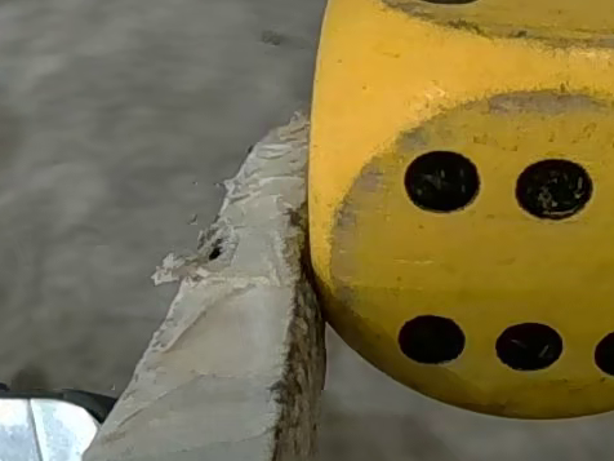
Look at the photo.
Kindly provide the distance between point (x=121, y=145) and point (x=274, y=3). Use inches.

approx 7.2 in

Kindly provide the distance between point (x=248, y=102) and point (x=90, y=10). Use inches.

approx 7.2 in

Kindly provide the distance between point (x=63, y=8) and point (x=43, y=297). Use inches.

approx 10.6 in

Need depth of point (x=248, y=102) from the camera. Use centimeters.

Around 73.9 cm.

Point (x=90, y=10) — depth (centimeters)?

79.7 cm.

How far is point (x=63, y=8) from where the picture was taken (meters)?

The camera is 0.805 m from point (x=63, y=8).

